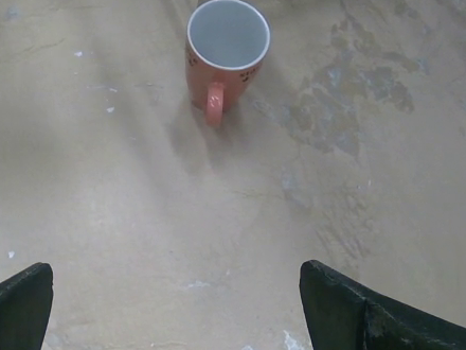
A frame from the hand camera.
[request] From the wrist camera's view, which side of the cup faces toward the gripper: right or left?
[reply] left
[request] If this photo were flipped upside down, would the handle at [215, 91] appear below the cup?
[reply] no
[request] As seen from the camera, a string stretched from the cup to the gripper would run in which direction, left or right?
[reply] left
